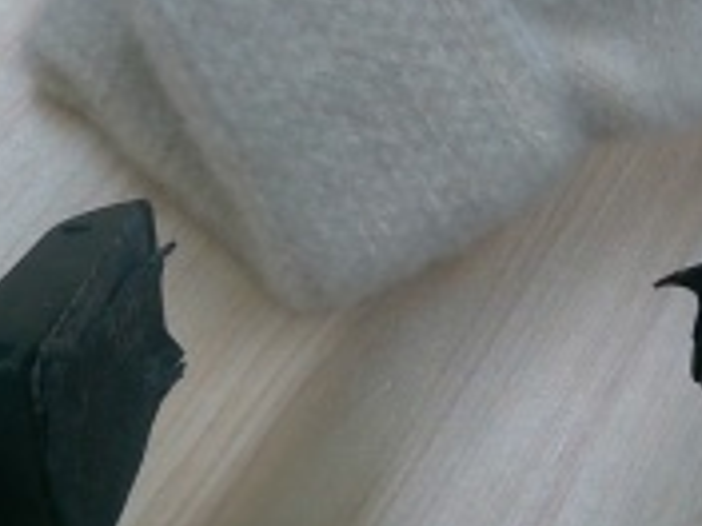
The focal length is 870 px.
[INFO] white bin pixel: not in this picture
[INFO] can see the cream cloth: true
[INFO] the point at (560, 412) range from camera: 0.17 m
